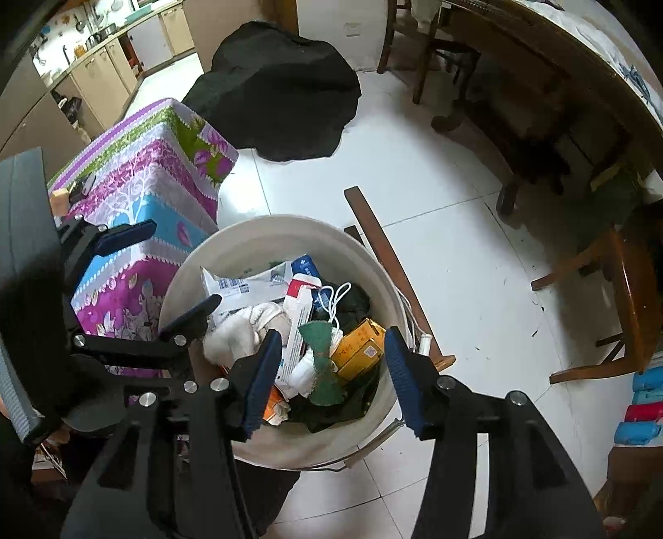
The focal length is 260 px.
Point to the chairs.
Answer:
(622, 290)

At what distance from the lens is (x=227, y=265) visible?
280mm

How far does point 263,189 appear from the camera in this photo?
0.863 m

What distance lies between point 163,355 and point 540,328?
1006 millimetres

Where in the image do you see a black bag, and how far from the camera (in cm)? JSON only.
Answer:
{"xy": [282, 91], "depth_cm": 82.5}

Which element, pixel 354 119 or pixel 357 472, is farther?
pixel 354 119

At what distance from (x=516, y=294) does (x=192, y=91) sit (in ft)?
5.445

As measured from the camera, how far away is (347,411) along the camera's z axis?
23.3cm

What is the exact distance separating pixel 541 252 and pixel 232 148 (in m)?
1.125

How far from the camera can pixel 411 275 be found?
74.3cm

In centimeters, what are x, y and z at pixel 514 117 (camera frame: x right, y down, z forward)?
(73.6, -63.6, 69.3)

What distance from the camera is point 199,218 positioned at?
1.287 ft

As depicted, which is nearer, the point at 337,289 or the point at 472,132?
the point at 337,289

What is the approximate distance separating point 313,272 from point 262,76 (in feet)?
3.052

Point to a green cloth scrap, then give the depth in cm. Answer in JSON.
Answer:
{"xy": [321, 365], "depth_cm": 24.7}

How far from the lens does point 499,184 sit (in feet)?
2.870

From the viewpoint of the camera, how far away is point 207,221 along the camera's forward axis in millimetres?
435

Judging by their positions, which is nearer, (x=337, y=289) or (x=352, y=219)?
(x=337, y=289)

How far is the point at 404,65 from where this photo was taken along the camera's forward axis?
3.928ft

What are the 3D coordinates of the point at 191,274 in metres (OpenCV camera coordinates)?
(-0.151, 0.001, 0.239)
